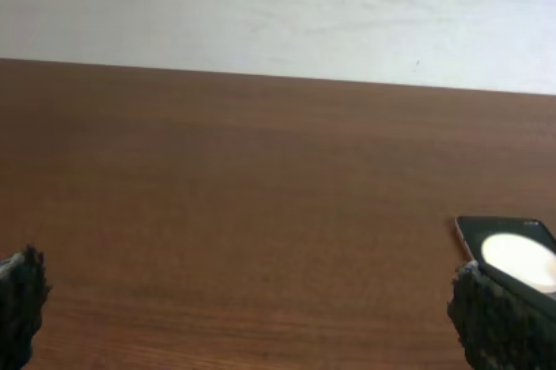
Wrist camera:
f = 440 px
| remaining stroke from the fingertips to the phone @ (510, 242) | 20 cm |
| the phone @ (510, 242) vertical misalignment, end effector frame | 16 cm down |
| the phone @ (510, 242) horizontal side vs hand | right |
